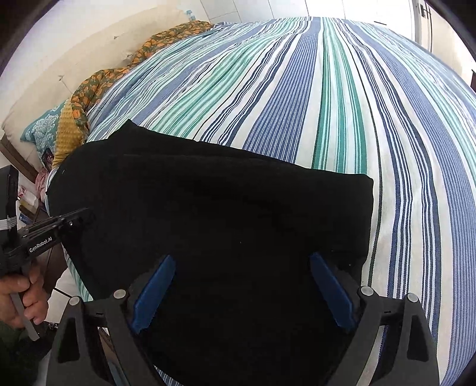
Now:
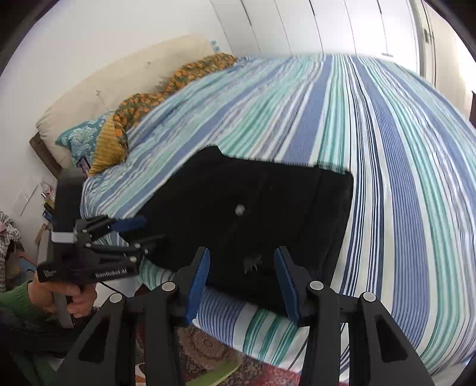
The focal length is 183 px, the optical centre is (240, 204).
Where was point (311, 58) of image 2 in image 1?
[296, 19]
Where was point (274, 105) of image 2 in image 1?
[252, 54]
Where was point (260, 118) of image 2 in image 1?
[234, 68]
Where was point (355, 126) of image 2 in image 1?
[364, 72]
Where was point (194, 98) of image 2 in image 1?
[161, 63]
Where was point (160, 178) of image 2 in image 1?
hidden
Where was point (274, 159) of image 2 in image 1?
[251, 109]
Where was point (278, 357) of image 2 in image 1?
out of view
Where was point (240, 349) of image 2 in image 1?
out of view
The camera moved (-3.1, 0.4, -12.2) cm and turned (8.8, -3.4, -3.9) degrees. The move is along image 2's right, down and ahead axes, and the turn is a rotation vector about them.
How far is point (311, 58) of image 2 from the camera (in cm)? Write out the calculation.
Same point in image 1: (296, 19)
Lens distortion: too large to triangulate
Depth by eye ≈ 93.3 cm
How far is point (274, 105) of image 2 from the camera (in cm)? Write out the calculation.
Same point in image 1: (252, 54)
Lens distortion: too large to triangulate
Depth by eye ≈ 49.3 cm
